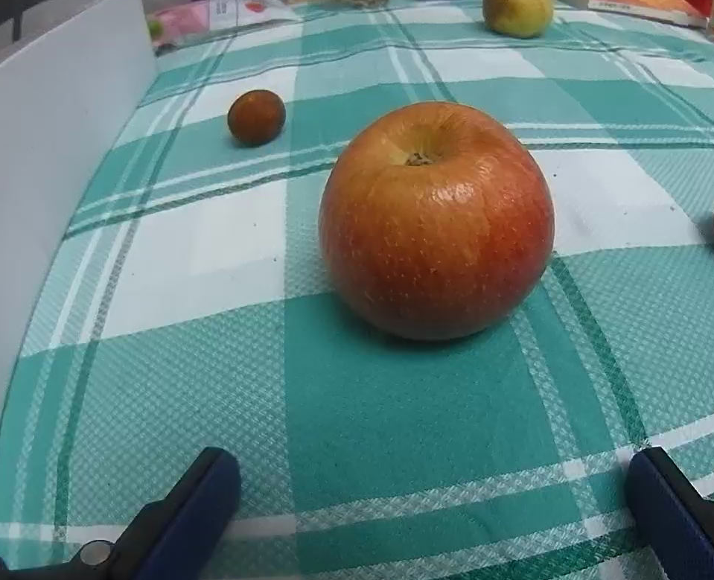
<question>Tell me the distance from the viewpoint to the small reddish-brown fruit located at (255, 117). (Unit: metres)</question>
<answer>About 0.223 m from the camera.</answer>
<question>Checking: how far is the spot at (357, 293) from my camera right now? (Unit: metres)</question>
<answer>Around 0.116 m.</answer>
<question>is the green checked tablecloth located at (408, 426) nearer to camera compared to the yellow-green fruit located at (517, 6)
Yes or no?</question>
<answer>Yes.</answer>
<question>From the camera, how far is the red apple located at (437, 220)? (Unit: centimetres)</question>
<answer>About 10.0 cm.</answer>
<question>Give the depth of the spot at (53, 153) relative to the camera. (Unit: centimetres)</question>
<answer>20.4 cm, roughly.</answer>
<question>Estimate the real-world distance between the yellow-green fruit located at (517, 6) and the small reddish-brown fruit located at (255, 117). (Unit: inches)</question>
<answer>It comes to 10.0 in.</answer>
